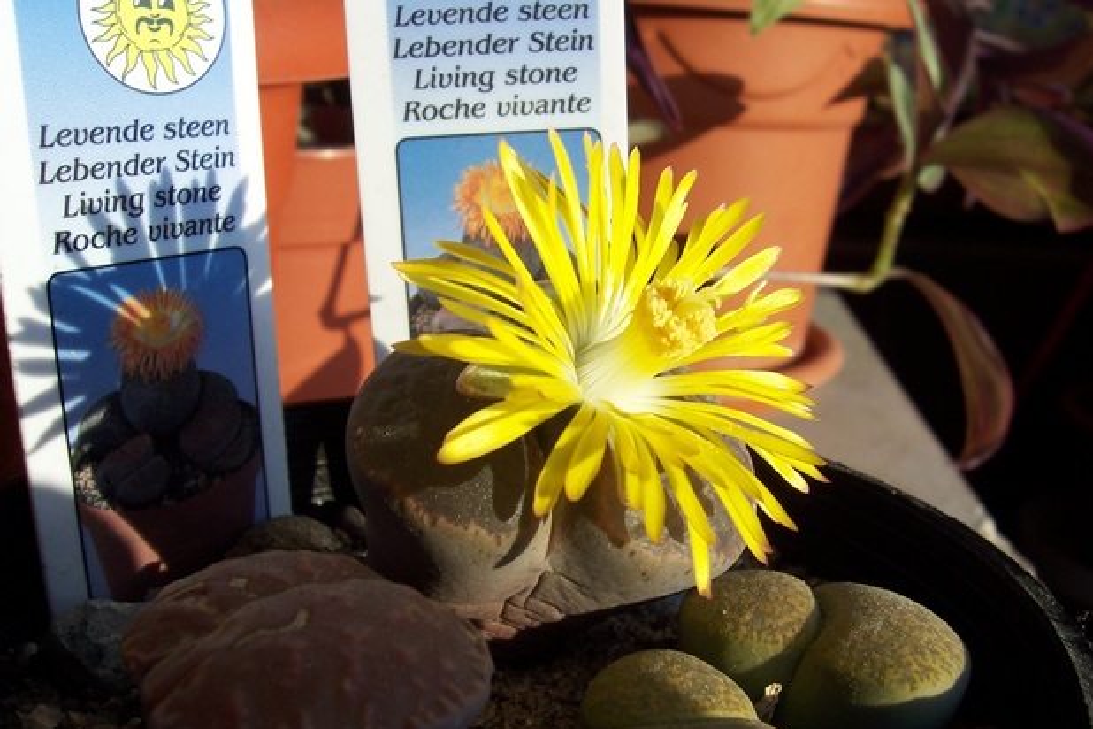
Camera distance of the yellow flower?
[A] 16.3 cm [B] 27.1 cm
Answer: A
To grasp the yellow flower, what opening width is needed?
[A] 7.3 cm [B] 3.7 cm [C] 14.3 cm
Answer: B
